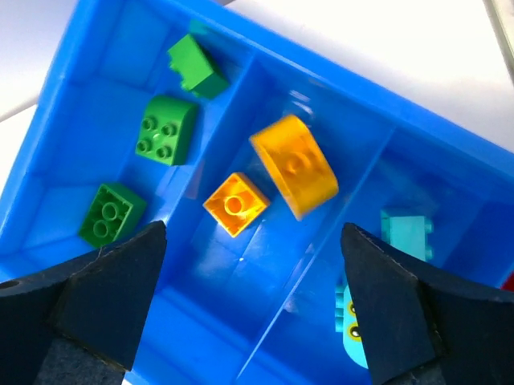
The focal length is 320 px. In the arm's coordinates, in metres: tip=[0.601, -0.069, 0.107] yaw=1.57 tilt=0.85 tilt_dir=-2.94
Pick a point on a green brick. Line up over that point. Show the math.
Green brick: pixel (170, 118)
Where the gripper would land: (282, 211)
Error right in the image: about -0.076 m
Error up in the image: about 0.066 m
Image right, in the arm's axes = (cos(yaw), sin(yaw)) = (cos(1.57), sin(1.57)) = (0.001, 1.000)
Image up, in the arm's axes = (-sin(yaw), cos(yaw)) = (-1.000, 0.001)
Move = error right * image right + error up * image up = -0.076 * (0.001, 1.000) + 0.066 * (-1.000, 0.001) = (-0.066, -0.076) m
Target = tip + move = (0.601, -0.069) + (-0.066, -0.076) = (0.535, -0.145) m
Distance to move = sqrt((-0.066)^2 + (-0.076)^2) = 0.101 m
Lined up before moving (within 0.02 m)? 0.101 >= 0.02, so no
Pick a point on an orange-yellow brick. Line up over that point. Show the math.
Orange-yellow brick: pixel (287, 150)
Where the gripper would land: (282, 211)
Error right in the image: about 0.009 m
Error up in the image: about 0.041 m
Image right, in the arm's axes = (cos(yaw), sin(yaw)) = (cos(1.57), sin(1.57)) = (0.001, 1.000)
Image up, in the arm's axes = (-sin(yaw), cos(yaw)) = (-1.000, 0.001)
Move = error right * image right + error up * image up = 0.009 * (0.001, 1.000) + 0.041 * (-1.000, 0.001) = (-0.041, 0.009) m
Target = tip + move = (0.601, -0.069) + (-0.041, 0.009) = (0.560, -0.060) m
Distance to move = sqrt((-0.041)^2 + 0.009^2) = 0.042 m
Lined up before moving (within 0.02 m)? 0.042 >= 0.02, so no
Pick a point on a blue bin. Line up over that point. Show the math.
Blue bin: pixel (242, 310)
Where the gripper would land: (282, 211)
Error right in the image: about -0.032 m
Error up in the image: about -0.078 m
Image right, in the arm's axes = (cos(yaw), sin(yaw)) = (cos(1.57), sin(1.57)) = (0.001, 1.000)
Image up, in the arm's axes = (-sin(yaw), cos(yaw)) = (-1.000, 0.001)
Move = error right * image right + error up * image up = -0.032 * (0.001, 1.000) + (-0.078) * (-1.000, 0.001) = (0.078, -0.032) m
Target = tip + move = (0.601, -0.069) + (0.078, -0.032) = (0.679, -0.101) m
Distance to move = sqrt(0.078^2 + (-0.032)^2) = 0.084 m
Lined up before moving (within 0.02 m)? 0.084 >= 0.02, so no
